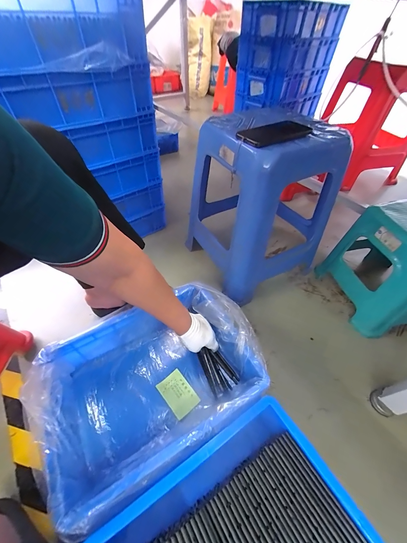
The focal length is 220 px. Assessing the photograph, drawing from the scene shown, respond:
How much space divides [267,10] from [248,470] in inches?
58.87

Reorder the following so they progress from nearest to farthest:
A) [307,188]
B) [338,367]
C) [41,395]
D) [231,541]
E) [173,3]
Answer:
[231,541], [41,395], [338,367], [307,188], [173,3]

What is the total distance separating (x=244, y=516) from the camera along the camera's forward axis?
1.127ft

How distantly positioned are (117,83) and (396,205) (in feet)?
2.527

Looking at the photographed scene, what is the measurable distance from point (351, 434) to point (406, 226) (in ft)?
1.569

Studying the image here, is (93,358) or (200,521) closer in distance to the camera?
(200,521)

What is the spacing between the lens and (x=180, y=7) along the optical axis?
73.09 inches

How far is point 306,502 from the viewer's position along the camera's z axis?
353 millimetres

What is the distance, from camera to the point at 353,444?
0.484m

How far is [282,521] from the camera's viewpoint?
13.40 inches

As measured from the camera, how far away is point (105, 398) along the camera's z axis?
51.7cm

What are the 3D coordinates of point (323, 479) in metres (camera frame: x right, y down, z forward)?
(0.197, 0.340, 0.366)

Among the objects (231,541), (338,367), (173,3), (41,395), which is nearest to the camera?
(231,541)

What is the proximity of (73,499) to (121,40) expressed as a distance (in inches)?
36.15

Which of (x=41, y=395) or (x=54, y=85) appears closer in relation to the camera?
(x=41, y=395)

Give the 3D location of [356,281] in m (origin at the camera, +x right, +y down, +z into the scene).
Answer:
(0.439, 0.028, 0.639)

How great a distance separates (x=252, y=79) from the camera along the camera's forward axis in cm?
108.8

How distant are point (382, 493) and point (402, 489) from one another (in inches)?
1.52

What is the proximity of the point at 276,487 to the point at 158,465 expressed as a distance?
198mm

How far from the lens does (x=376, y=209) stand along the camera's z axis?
0.560 m

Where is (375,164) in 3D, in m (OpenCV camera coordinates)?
(0.803, -0.496, 1.040)

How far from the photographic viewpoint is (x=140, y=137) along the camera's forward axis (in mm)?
660

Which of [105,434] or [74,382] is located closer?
[105,434]
